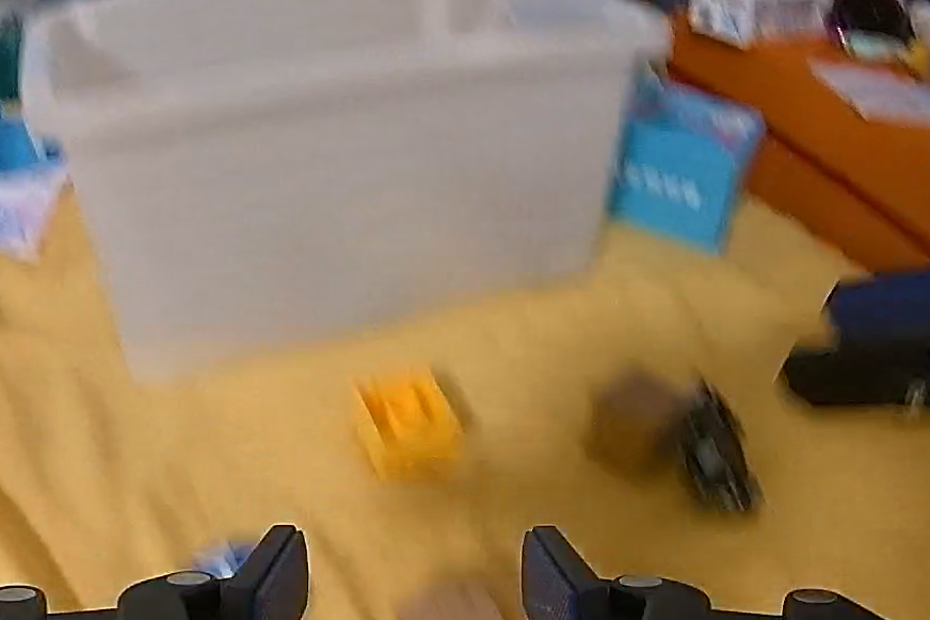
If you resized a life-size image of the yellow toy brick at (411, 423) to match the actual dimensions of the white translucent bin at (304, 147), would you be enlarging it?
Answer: yes
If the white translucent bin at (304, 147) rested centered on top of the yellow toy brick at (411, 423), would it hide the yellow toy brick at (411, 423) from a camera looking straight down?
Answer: yes
